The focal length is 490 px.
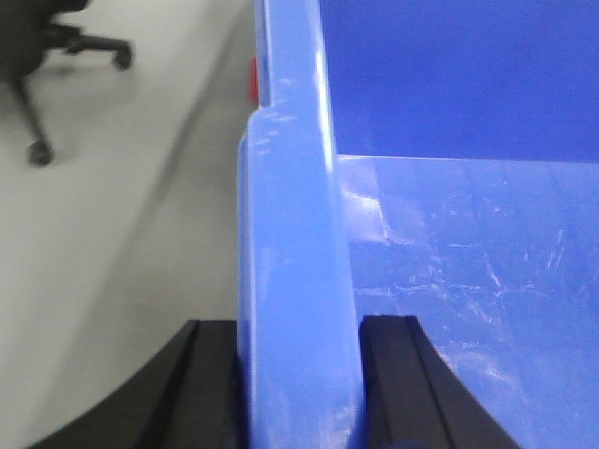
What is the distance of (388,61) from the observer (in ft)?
0.835

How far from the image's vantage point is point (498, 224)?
0.315 metres

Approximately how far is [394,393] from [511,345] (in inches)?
9.00

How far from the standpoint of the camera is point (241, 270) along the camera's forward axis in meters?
0.117

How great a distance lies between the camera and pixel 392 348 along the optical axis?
0.099 metres

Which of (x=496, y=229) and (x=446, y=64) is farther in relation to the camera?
(x=496, y=229)

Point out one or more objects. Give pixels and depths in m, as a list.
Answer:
- blue bin (464, 247): 0.305 m

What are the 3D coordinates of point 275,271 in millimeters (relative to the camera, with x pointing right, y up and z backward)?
(-5, -10, -107)

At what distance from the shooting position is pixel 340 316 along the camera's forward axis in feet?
0.331

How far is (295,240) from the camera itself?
0.367ft

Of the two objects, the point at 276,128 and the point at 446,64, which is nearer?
the point at 276,128

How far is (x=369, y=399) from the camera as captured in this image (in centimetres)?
9.1

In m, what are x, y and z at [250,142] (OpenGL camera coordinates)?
(-0.013, 0.021, -0.124)

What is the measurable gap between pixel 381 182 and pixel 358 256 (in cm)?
5.5

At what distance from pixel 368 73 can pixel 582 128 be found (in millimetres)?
150

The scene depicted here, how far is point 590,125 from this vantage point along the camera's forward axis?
310 mm

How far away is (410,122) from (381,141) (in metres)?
0.023

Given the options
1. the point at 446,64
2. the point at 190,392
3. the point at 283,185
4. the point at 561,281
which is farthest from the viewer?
the point at 561,281
